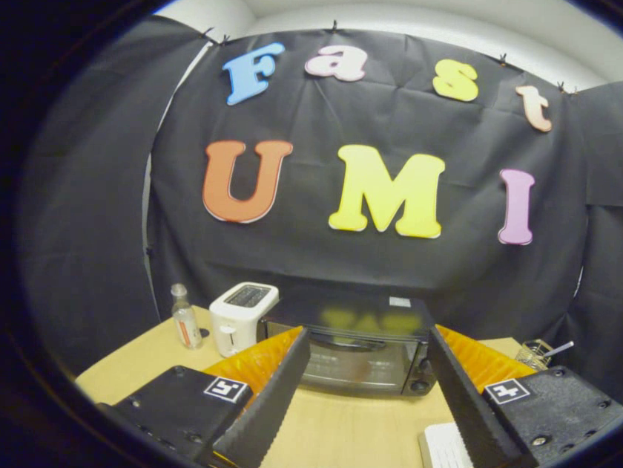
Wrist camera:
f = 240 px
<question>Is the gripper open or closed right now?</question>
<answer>It's open.</answer>
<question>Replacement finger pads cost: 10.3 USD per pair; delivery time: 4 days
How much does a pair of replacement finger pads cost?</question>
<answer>10.3 USD</answer>
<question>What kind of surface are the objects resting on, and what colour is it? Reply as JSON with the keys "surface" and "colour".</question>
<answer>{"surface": "table", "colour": "light wood"}</answer>
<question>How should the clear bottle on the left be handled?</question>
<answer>Grip it gently around the body and keep it upright.</answer>
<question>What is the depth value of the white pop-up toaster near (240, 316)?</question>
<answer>45.7 cm</answer>
